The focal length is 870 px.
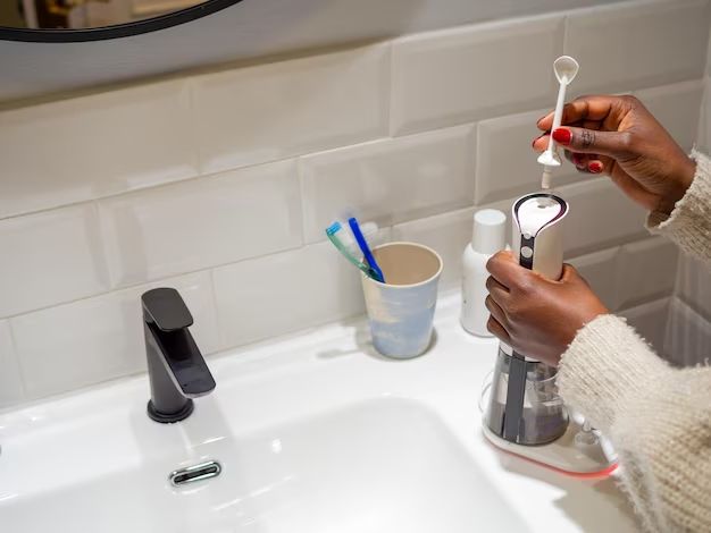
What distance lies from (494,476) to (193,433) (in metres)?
0.29

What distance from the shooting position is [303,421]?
2.85 feet

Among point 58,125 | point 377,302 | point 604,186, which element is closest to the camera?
point 58,125

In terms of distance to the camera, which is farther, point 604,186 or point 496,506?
point 604,186

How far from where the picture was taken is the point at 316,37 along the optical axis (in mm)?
829

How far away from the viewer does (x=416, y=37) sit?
34.1 inches

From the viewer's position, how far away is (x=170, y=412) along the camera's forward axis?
85cm

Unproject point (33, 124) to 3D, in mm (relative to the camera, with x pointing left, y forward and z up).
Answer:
(277, 746, 123)

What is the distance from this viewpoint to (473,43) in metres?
0.89

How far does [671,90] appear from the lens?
1.02m

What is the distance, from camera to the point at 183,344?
779 mm

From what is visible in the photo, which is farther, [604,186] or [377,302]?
[604,186]

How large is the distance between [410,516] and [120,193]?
16.5 inches

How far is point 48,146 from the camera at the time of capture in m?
0.76

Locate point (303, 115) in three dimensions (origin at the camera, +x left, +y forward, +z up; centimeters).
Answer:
(5, 85, 15)

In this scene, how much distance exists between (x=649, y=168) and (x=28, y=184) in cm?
57

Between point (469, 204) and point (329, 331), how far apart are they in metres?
0.21

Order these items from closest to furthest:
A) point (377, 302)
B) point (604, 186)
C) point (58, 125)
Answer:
point (58, 125) → point (377, 302) → point (604, 186)

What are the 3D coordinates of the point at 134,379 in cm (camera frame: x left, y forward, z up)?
(23, 90, -12)

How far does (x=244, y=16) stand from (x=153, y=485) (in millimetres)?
447

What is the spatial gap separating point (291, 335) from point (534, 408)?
290 millimetres

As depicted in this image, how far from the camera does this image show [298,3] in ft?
2.63

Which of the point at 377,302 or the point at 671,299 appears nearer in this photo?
the point at 377,302
